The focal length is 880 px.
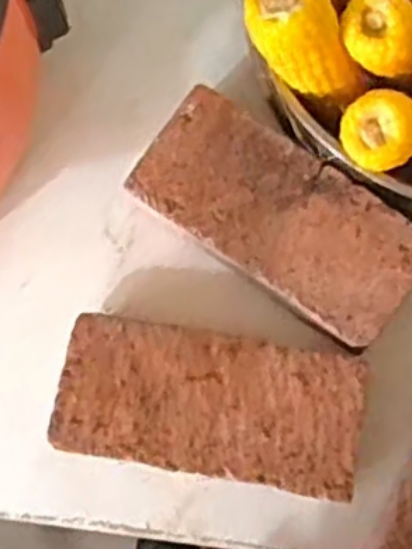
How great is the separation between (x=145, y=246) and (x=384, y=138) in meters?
0.23

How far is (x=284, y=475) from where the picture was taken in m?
0.63

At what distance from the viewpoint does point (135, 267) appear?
71.8 cm

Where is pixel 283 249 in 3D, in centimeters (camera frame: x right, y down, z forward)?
(5.8, -1.9, 66.0)

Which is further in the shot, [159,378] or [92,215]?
[92,215]

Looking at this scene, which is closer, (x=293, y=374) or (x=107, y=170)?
(x=293, y=374)

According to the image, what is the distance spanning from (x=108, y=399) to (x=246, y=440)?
10.3cm

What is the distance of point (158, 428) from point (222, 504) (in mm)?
85

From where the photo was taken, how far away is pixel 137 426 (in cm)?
64.1

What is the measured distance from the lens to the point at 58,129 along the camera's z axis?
761 mm

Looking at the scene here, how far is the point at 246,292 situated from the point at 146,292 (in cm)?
8.1

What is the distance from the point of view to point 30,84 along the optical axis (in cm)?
67.9

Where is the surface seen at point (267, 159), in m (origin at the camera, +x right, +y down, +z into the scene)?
(0.048, -0.089, 0.672)

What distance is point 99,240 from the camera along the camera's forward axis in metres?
0.72

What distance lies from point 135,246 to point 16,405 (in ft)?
0.51

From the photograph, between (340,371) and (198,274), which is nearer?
(340,371)

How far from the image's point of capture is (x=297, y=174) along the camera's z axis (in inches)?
26.35

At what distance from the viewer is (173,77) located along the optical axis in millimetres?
749

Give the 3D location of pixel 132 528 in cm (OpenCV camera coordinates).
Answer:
(-5.4, 18.9, 67.3)

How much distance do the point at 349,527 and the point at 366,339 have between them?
5.55 inches

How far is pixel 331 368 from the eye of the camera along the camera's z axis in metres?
0.65
